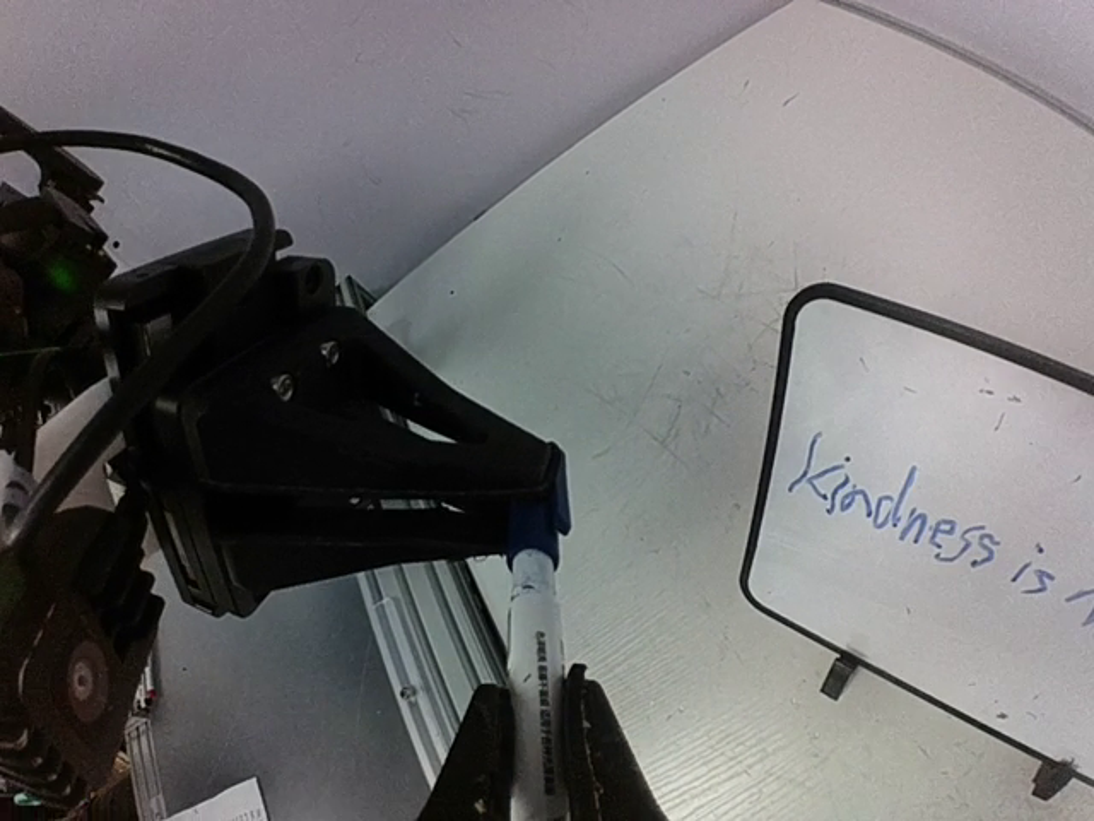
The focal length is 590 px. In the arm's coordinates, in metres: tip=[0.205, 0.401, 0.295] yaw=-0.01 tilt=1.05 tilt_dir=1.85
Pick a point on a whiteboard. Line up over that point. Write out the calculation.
Whiteboard: pixel (920, 539)
Going straight down, the gripper lands at: (547, 708)
Offset right in the image ~ 0.101 m
Offset up in the image ~ 0.057 m
Image right, in the arm's axes = (cos(yaw), sin(yaw)) = (cos(-0.01), sin(-0.01)) = (1.000, -0.010)
Image up, in the arm's axes = (-sin(yaw), cos(yaw)) = (0.010, 1.000)
Move = offset right * image right + offset up * image up = 0.101 * (1.000, -0.010) + 0.057 * (0.010, 1.000) = (0.102, 0.056) m
New position = tip + move = (0.205, 0.401) + (0.102, 0.056) = (0.307, 0.457) m
Length of the move = sqrt(0.102**2 + 0.056**2) = 0.116 m
Lined up before moving (within 0.02 m)? 0.116 >= 0.02, so no
